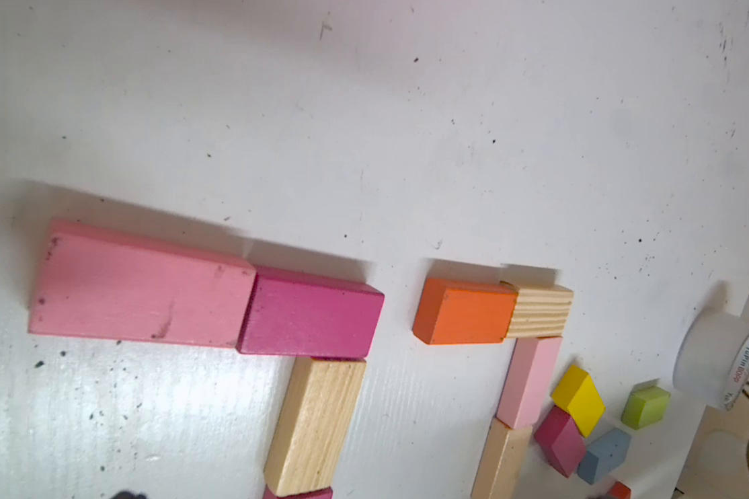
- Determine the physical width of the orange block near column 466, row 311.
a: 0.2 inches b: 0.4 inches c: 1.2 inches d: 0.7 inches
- c
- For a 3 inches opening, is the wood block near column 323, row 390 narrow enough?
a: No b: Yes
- b
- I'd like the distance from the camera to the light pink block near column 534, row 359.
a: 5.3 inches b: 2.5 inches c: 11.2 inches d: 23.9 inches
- c
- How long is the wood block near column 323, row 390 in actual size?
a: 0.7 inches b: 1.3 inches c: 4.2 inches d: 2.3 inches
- d
